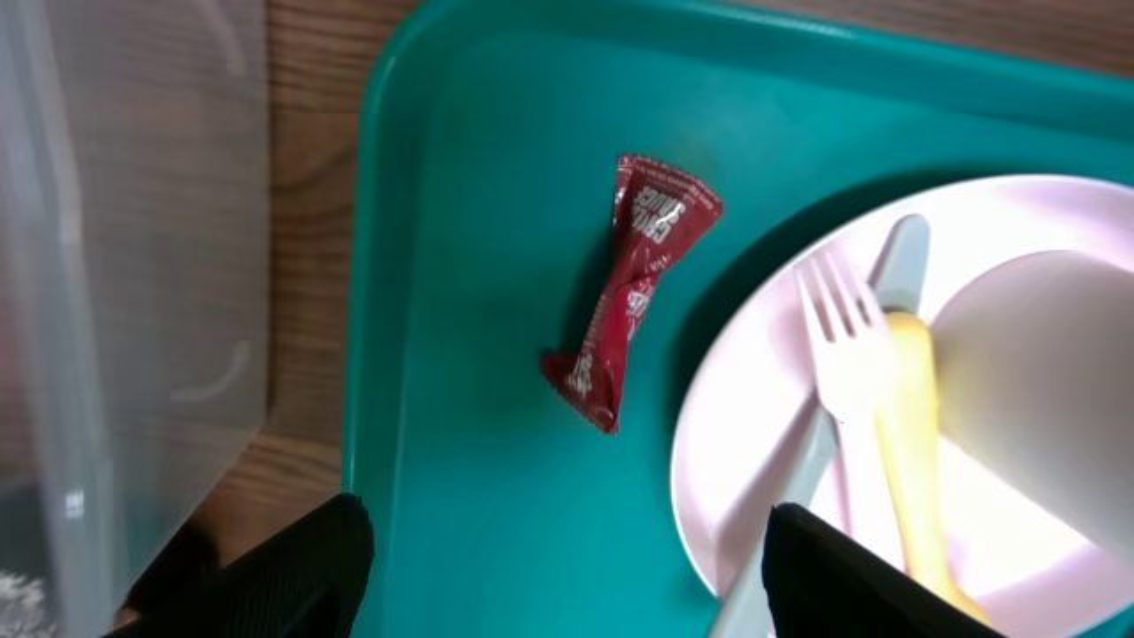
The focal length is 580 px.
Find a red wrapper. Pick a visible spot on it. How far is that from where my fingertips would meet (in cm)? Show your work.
Where the fingertips would meet: pixel (563, 524), depth ~ 9.5 cm
Red wrapper: pixel (667, 206), depth ~ 16.6 cm
Forward = object depth - fingertip depth = 16.6 - 9.5 = 7.1 cm
Right of the fingertips ~ 2.9 cm
Down from the fingertips ~ -6.7 cm
Distance = sqrt(forward**2 + right**2 + down**2) = sqrt(7.1**2 + 2.9**2 + (-6.7)**2) = 10.2 cm
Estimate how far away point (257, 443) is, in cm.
22.5
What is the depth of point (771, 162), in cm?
17.6
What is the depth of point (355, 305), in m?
0.18
